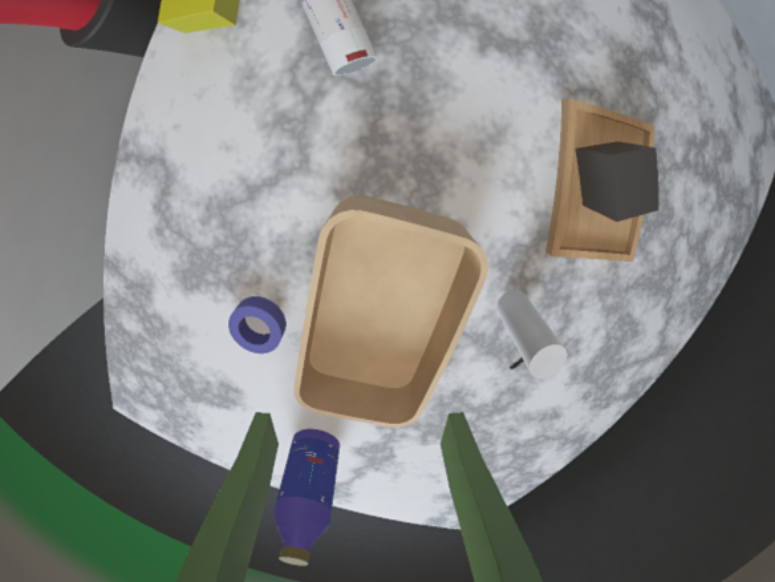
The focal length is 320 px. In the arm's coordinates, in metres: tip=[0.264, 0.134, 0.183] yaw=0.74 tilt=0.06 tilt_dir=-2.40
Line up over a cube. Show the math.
Cube: pixel (619, 180)
Where the gripper would land: (371, 274)
Offset right in the picture: about 0.177 m
Offset up in the picture: about 0.105 m
Picture right, in the arm's axes = (cos(yaw), sin(yaw)) = (cos(0.74), sin(0.74)) = (0.738, 0.674)
Picture up, in the arm's axes = (-sin(yaw), cos(yaw)) = (-0.674, 0.738)
Move = offset right * picture right + offset up * picture up = 0.177 * (0.738, 0.674) + 0.105 * (-0.674, 0.738) = (0.060, 0.197) m
Target = tip + move = (0.264, 0.134) + (0.060, 0.197) = (0.324, 0.331) m
Distance to move = sqrt(0.060^2 + 0.197^2) = 0.206 m
Lined up to begin with (within 0.02 m)? 0.206 >= 0.02, so no
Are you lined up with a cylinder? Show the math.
Cylinder: pixel (531, 335)
Where the gripper would land: (371, 274)
Offset right in the picture: about 0.121 m
Offset up in the picture: about -0.016 m
Picture right, in the arm's axes = (cos(yaw), sin(yaw)) = (cos(0.74), sin(0.74)) = (0.738, 0.674)
Picture up, in the arm's axes = (-sin(yaw), cos(yaw)) = (-0.674, 0.738)
Move = offset right * picture right + offset up * picture up = 0.121 * (0.738, 0.674) + (-0.016) * (-0.674, 0.738) = (0.100, 0.070) m
Target = tip + move = (0.264, 0.134) + (0.100, 0.070) = (0.364, 0.204) m
Distance to move = sqrt(0.100^2 + 0.070^2) = 0.122 m
Lined up (within 0.02 m)? 0.122 >= 0.02, so no
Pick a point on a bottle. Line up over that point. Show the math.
Bottle: pixel (305, 493)
Where the gripper would land: (371, 274)
Offset right in the picture: about -0.062 m
Offset up in the picture: about -0.213 m
Picture right, in the arm's axes = (cos(yaw), sin(yaw)) = (cos(0.74), sin(0.74)) = (0.738, 0.674)
Picture up, in the arm's axes = (-sin(yaw), cos(yaw)) = (-0.674, 0.738)
Move = offset right * picture right + offset up * picture up = -0.062 * (0.738, 0.674) + (-0.213) * (-0.674, 0.738) = (0.098, -0.199) m
Target = tip + move = (0.264, 0.134) + (0.098, -0.199) = (0.362, -0.065) m
Distance to move = sqrt(0.098^2 + (-0.199)^2) = 0.222 m
Lined up to begin with (within 0.02 m)? 0.222 >= 0.02, so no
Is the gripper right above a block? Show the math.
Block: pixel (201, 1)
Where the gripper would land: (371, 274)
Offset right in the picture: about -0.119 m
Offset up in the picture: about 0.226 m
Picture right, in the arm's axes = (cos(yaw), sin(yaw)) = (cos(0.74), sin(0.74)) = (0.738, 0.674)
Picture up, in the arm's axes = (-sin(yaw), cos(yaw)) = (-0.674, 0.738)
Move = offset right * picture right + offset up * picture up = -0.119 * (0.738, 0.674) + 0.226 * (-0.674, 0.738) = (-0.240, 0.087) m
Target = tip + move = (0.264, 0.134) + (-0.240, 0.087) = (0.024, 0.221) m
Distance to move = sqrt((-0.240)^2 + 0.087^2) = 0.255 m
Lined up (within 0.02 m)? 0.255 >= 0.02, so no
